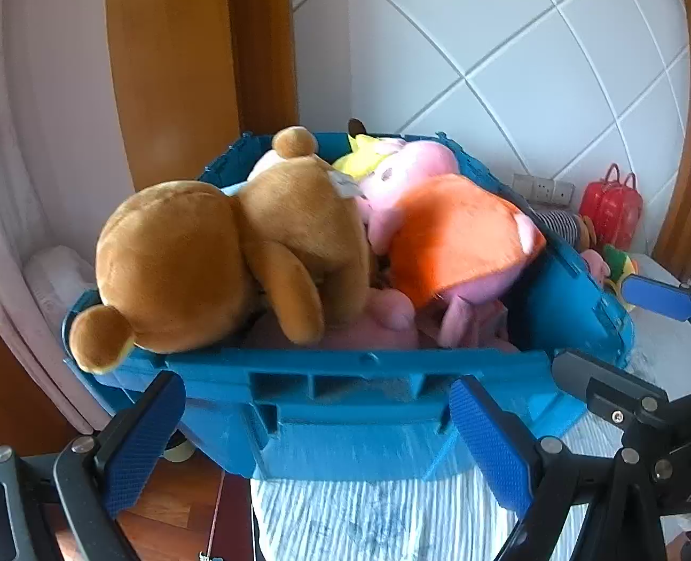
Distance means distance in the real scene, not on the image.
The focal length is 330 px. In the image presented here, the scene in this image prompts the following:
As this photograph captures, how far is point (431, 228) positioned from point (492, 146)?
2.446 ft

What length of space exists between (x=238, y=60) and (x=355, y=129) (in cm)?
30.7

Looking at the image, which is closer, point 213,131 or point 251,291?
point 251,291

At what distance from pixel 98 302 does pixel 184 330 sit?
3.60 inches

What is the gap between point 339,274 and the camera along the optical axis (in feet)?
0.648

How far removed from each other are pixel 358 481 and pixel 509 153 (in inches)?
34.91

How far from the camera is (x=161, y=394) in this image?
0.287 ft

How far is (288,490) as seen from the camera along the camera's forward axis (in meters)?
0.355

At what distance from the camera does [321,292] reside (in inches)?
7.98

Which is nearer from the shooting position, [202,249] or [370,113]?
[202,249]

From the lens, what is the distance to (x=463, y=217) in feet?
0.741

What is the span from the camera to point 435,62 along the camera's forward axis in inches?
26.35

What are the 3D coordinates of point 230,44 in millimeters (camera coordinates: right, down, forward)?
(-216, -477, 504)

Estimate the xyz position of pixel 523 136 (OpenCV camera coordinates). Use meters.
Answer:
(0.519, -0.408, 0.778)

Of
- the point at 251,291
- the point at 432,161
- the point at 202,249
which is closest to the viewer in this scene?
the point at 202,249

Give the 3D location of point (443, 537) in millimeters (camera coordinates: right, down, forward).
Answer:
(130, 314, 301)

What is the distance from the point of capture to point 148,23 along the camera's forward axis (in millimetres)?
438

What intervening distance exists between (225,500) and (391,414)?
1.636ft

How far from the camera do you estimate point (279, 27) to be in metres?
0.527

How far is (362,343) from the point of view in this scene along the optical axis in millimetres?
214

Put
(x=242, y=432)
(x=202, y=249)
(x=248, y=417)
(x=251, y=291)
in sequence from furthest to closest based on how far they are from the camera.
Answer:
1. (x=242, y=432)
2. (x=248, y=417)
3. (x=251, y=291)
4. (x=202, y=249)

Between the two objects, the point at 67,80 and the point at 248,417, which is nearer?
the point at 248,417
